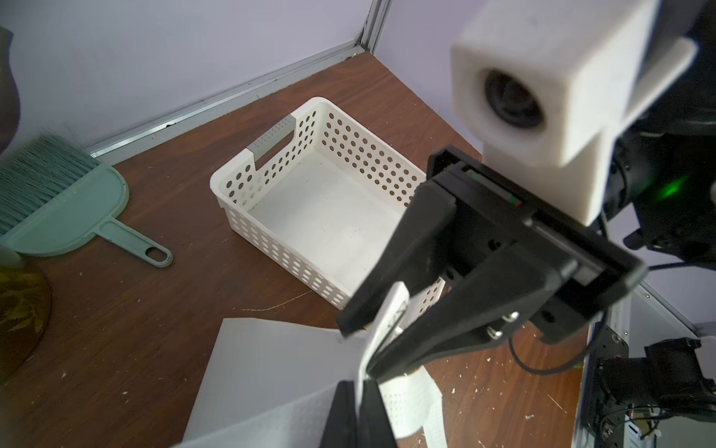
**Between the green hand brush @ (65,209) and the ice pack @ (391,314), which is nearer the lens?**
The ice pack.

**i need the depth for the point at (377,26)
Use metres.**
0.591 metres.

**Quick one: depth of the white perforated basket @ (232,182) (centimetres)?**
28.3 centimetres.

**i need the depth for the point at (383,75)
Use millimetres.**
585 millimetres.

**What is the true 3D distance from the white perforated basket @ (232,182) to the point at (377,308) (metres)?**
0.240 metres.

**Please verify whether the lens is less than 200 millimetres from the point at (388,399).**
Yes.

